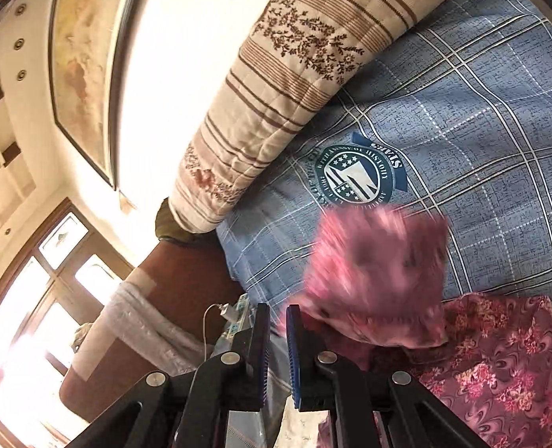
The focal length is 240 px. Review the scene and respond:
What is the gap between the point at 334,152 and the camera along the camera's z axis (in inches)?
13.13

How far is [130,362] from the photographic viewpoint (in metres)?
0.57

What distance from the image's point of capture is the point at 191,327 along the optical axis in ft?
2.30

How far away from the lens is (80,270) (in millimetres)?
2091

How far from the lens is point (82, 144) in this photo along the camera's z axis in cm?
127.2

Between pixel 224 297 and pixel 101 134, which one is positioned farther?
pixel 101 134

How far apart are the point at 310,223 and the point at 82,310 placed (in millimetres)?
2787

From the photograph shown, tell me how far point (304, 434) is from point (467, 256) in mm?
446

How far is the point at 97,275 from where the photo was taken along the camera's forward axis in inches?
86.39

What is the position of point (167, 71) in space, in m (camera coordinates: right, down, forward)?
(-0.346, -0.506, 0.622)

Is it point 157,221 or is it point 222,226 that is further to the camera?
point 157,221

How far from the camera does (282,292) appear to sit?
56.2 centimetres

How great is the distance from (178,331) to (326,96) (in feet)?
2.46

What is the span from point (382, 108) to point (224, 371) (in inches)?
11.69

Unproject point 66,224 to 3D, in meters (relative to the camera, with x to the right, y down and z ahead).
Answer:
(-2.594, -0.063, 2.188)

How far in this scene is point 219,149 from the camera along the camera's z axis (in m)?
0.35

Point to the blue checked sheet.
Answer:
(488,142)

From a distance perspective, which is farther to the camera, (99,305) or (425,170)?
(99,305)
